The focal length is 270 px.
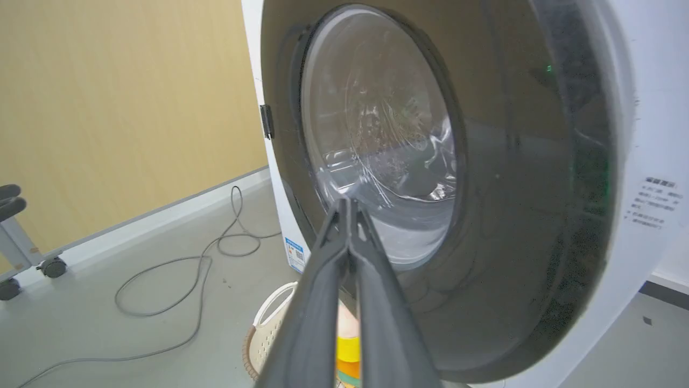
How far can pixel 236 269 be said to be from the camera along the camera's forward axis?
82.3cm

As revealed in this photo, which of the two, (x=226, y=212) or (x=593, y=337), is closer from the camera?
(x=593, y=337)

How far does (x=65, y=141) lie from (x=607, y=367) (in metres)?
1.482

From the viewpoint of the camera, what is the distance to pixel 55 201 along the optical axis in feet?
2.464

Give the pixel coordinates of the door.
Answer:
(511, 177)

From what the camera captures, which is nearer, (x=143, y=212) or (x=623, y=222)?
(x=623, y=222)

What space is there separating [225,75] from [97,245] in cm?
75.6

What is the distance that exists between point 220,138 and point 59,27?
545 millimetres

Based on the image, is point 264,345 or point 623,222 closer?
point 623,222

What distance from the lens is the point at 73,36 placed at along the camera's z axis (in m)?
0.658

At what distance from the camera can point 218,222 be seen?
1048mm

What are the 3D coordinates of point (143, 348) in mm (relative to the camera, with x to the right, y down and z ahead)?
(-476, 373, 606)

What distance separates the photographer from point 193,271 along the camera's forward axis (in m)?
0.822

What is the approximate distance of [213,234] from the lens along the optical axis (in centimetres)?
98.2

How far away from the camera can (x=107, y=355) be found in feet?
1.923

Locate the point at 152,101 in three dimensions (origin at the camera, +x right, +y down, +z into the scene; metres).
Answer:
(-0.636, -0.300, 0.858)

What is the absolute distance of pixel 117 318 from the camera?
673 millimetres

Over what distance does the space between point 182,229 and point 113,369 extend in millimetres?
531
